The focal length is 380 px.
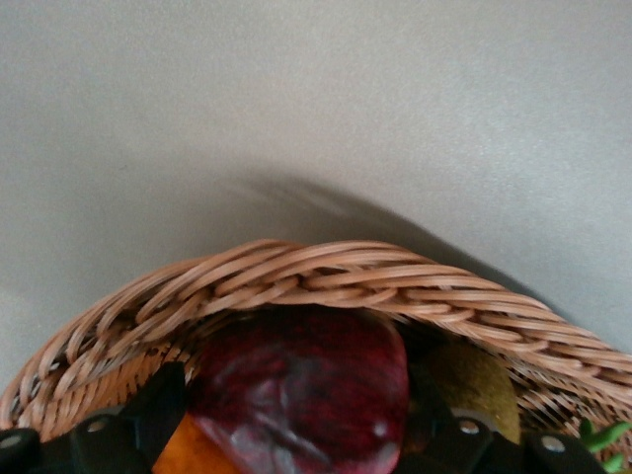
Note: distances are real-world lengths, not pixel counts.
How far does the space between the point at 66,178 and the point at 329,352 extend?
132 mm

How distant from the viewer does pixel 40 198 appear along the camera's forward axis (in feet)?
0.537

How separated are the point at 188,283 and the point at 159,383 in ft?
0.163

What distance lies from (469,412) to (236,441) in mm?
73

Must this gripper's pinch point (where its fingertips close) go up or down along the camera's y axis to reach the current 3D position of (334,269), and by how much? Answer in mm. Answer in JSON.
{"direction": "up", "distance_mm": 54}

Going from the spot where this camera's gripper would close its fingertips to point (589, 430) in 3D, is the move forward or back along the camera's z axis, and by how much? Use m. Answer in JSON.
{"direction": "forward", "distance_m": 0.028}

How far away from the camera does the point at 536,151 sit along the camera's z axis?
0.530 feet

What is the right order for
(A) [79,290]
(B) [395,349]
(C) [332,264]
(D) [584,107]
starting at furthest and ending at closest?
(A) [79,290], (D) [584,107], (B) [395,349], (C) [332,264]

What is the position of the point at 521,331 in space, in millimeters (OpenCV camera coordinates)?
(66, 29, 124)

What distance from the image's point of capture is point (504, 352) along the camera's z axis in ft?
0.598

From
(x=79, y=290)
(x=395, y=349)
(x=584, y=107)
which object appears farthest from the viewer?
(x=79, y=290)

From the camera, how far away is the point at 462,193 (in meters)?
0.168

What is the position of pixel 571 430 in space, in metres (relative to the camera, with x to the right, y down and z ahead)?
(0.137, 0.103, 0.207)

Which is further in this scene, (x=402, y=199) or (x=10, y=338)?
(x=10, y=338)

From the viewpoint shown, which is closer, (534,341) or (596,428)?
(534,341)

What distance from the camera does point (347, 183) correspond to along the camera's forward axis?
0.165 metres

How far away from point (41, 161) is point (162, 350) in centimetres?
9.5

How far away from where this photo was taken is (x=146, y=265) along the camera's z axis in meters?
0.177

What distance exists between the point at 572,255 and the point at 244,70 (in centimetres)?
17.0

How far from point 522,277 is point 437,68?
0.351 ft

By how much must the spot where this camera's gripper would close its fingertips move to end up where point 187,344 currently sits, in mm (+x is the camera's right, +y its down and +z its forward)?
(-49, -16, 7)

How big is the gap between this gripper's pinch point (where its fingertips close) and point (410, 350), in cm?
5.7

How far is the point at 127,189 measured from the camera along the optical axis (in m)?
0.163

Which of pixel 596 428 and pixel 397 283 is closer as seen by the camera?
pixel 397 283

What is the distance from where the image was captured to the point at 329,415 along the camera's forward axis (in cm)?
11.6

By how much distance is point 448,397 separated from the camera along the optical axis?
0.141 m

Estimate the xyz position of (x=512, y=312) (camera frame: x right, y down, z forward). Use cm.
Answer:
(6.1, 2.3, 12.0)
